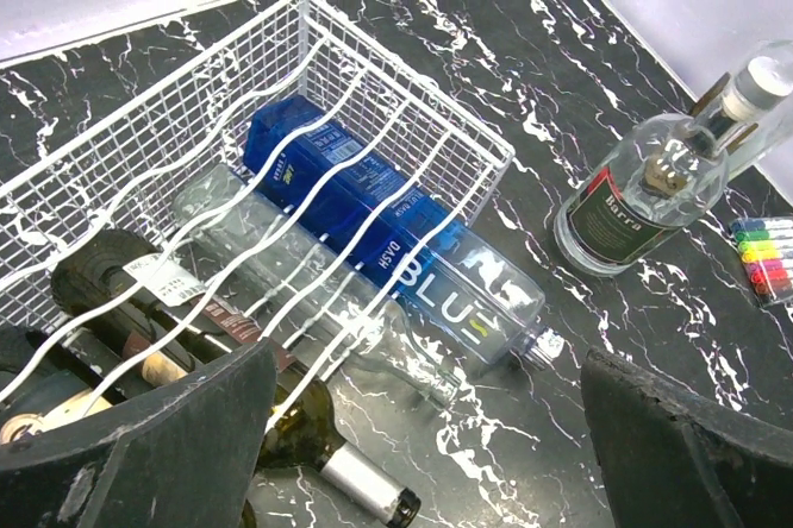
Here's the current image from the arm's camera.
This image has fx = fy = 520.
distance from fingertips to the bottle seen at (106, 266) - 29.1 cm
